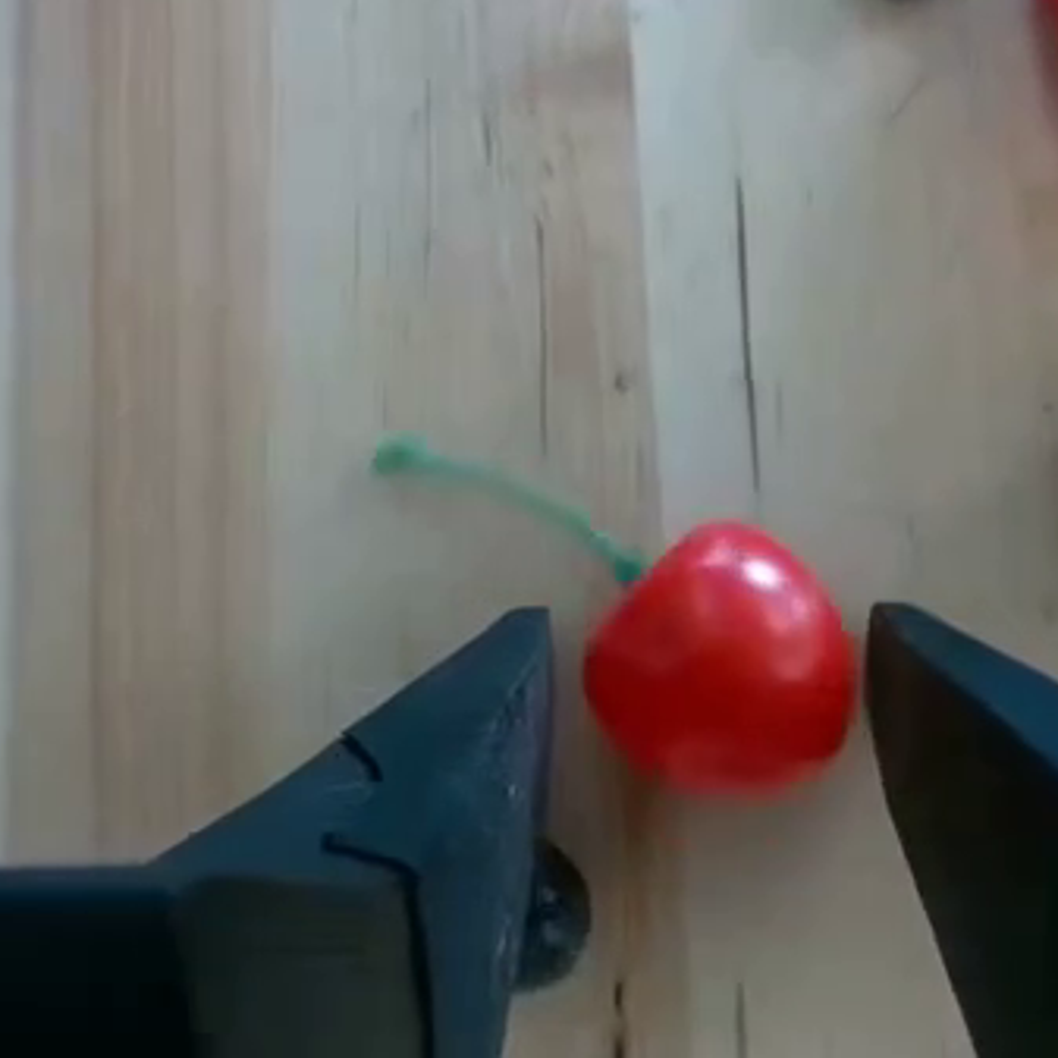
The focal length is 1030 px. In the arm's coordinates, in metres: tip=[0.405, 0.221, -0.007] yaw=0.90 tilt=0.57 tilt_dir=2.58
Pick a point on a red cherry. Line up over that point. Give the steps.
Red cherry: pixel (720, 663)
Going straight down, the gripper lands at: (732, 663)
Error right in the image: about -0.001 m
Error up in the image: about 0.000 m
Image right, in the arm's axes = (cos(yaw), sin(yaw)) = (cos(0.90), sin(0.90)) = (0.622, 0.783)
Image up, in the arm's axes = (-sin(yaw), cos(yaw)) = (-0.783, 0.622)
Move = error right * image right + error up * image up = -0.001 * (0.622, 0.783) + 0.000 * (-0.783, 0.622) = (-0.001, -0.001) m
Target = tip + move = (0.405, 0.221) + (-0.001, -0.001) = (0.404, 0.220) m
Length of the move = sqrt((-0.001)^2 + (-0.001)^2) = 0.001 m
Lined up already (within 0.02 m)? 0.001 < 0.02, so yes
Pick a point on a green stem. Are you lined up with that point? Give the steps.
Green stem: pixel (406, 456)
Going straight down, the gripper lands at: (732, 663)
Error right in the image: about -0.036 m
Error up in the image: about 0.023 m
Image right, in the arm's axes = (cos(yaw), sin(yaw)) = (cos(0.90), sin(0.90)) = (0.622, 0.783)
Image up, in the arm's axes = (-sin(yaw), cos(yaw)) = (-0.783, 0.622)
Move = error right * image right + error up * image up = -0.036 * (0.622, 0.783) + 0.023 * (-0.783, 0.622) = (-0.040, -0.014) m
Target = tip + move = (0.405, 0.221) + (-0.040, -0.014) = (0.365, 0.207) m
Length of the move = sqrt((-0.040)^2 + (-0.014)^2) = 0.042 m
Lined up (within 0.02 m)? 0.042 >= 0.02, so no
